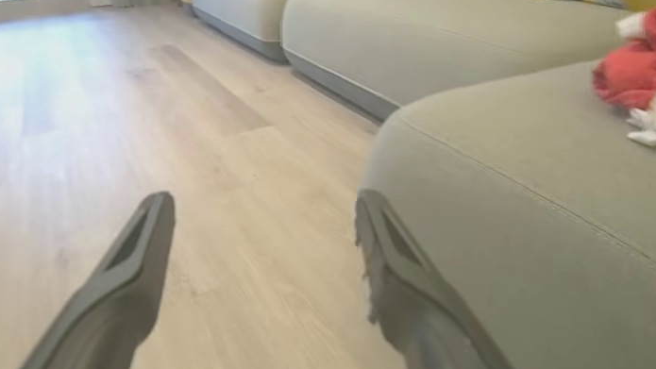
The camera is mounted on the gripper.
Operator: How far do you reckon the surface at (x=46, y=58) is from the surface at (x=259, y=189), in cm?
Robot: Just about 166.6 centimeters.
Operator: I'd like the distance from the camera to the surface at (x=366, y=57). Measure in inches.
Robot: 53.4 inches from the camera.
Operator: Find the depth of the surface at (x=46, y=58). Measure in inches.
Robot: Around 81.7 inches.
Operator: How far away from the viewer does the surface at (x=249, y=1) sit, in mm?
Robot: It's 1936 millimeters away.
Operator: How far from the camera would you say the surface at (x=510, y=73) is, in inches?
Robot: The surface at (x=510, y=73) sits about 38.4 inches away.
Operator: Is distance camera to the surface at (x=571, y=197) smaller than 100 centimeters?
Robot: yes
